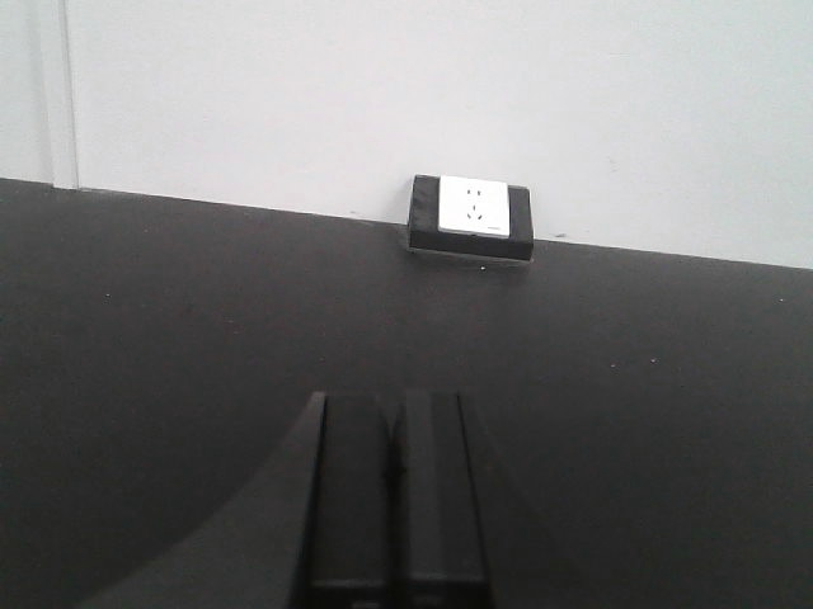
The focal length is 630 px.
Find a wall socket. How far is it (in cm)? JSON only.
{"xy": [473, 206], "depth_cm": 75.4}
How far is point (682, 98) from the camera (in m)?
0.756
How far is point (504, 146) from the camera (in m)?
0.779
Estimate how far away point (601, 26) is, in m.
0.725
